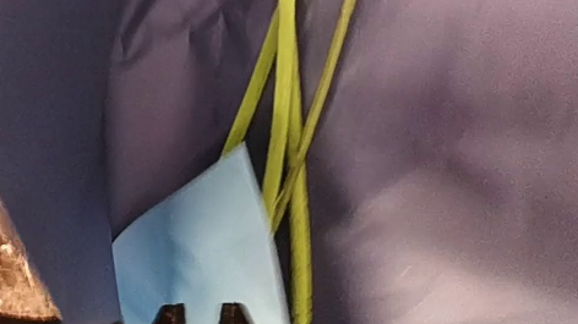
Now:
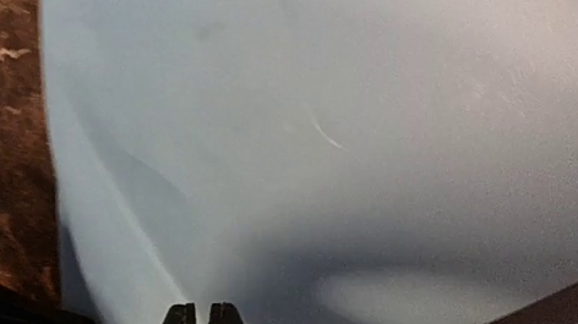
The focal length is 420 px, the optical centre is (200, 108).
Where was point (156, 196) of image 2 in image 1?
[253, 198]
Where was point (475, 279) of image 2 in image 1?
[486, 196]
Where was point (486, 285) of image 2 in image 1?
[494, 199]
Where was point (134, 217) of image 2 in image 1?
[234, 219]
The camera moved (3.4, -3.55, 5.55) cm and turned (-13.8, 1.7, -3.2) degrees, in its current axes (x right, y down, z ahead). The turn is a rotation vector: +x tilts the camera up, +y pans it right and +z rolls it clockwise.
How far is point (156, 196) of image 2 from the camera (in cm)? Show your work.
Match in image 1: (253, 198)
Lens distortion: small
With the camera's turn undone = (253, 198) rotated by (13.8, -1.7, 3.2) degrees = (237, 98)
Shift in y = 98 − 196 = -98 px
Pixels from centre = 98 − 108 = -10 px
Depth = (focal length × move down − pixels from centre × move ahead) / shift = (420 × (-3.55) − (-10) × 5.55) / (-98) = (-1491 − (-55.5)) / (-98) = -1435.5 / (-98) = 14.6 cm
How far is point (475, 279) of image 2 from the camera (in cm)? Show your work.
Match in image 1: (486, 196)
Lens distortion: too large to triangulate
Depth by eye ≈ 8.2 cm
